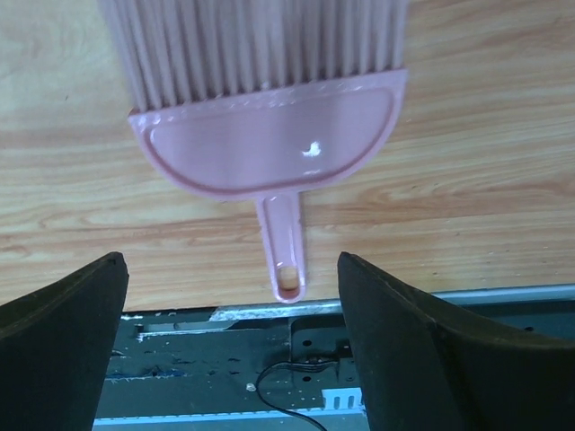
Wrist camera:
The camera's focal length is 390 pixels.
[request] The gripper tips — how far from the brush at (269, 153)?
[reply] 6.2 cm
